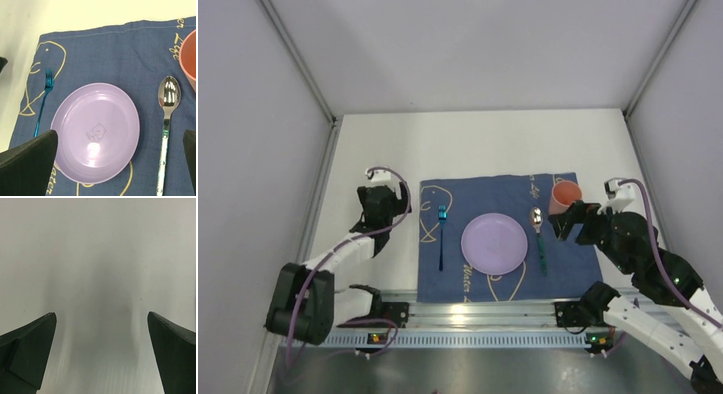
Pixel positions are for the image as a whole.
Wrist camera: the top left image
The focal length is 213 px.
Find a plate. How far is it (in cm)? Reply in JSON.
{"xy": [95, 132], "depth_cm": 43.7}
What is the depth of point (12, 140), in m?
0.514
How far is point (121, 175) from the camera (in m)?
0.393
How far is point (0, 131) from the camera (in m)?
0.540
